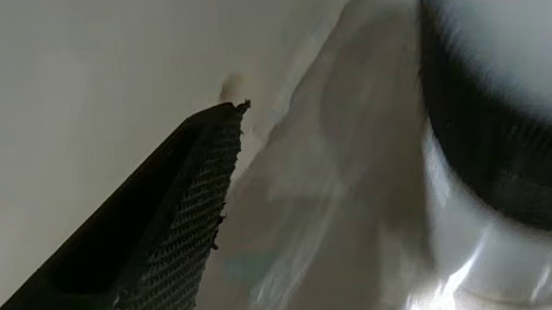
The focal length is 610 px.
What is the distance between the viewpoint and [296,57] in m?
0.304

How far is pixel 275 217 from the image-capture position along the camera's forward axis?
0.911 feet

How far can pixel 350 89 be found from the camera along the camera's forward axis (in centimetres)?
29.9

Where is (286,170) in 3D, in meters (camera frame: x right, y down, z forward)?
(0.006, 0.007, 0.287)

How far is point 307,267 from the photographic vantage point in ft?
0.867

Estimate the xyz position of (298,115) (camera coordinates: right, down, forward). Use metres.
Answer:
(0.012, -0.019, 0.299)

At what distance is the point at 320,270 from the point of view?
0.861 feet

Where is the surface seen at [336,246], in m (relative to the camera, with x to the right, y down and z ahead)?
(0.027, 0.040, 0.266)

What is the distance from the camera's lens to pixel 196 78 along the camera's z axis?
268 mm

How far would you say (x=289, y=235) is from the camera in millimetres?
272

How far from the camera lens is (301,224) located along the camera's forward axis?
27.4 cm

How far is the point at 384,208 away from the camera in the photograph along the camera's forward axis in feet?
0.884

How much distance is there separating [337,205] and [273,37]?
0.280 ft
